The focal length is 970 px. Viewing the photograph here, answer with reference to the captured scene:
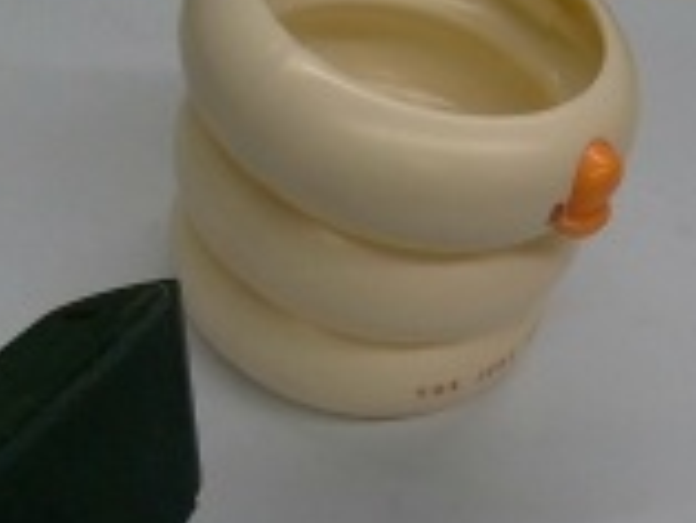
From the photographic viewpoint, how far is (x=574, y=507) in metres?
0.248

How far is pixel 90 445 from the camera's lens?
0.081 m

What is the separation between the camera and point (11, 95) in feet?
1.033

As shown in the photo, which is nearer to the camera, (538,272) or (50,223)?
(538,272)

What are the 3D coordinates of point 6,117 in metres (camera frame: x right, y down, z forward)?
(-0.097, -0.041, 0.308)

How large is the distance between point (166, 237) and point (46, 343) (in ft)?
0.660

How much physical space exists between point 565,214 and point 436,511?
88mm

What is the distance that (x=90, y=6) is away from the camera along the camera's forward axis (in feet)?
1.141

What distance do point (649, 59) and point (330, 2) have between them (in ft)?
0.629

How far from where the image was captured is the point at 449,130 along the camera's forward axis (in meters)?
0.187

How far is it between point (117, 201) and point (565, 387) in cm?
13.9

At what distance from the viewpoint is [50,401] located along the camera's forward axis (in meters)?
0.078

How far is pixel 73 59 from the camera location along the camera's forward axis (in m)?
0.329

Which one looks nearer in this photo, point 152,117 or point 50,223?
point 50,223

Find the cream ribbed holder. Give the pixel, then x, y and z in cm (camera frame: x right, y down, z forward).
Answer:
(401,148), at (1.1, -2.1, 18.7)

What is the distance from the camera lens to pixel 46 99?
12.43 inches

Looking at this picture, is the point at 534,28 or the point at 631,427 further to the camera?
the point at 631,427

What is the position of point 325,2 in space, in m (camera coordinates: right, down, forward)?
(-0.004, -0.064, 0.249)
